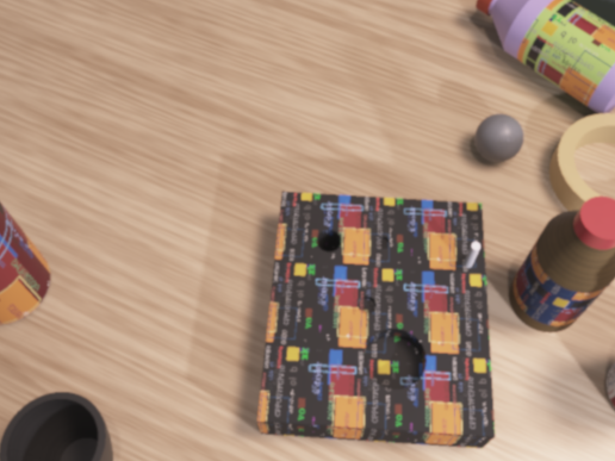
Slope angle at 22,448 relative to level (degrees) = 81
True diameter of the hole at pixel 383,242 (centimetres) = 1
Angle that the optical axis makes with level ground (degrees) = 61
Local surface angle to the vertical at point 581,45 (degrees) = 54
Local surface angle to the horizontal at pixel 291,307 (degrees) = 0
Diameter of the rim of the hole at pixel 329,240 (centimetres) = 2
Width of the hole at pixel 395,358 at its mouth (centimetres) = 4
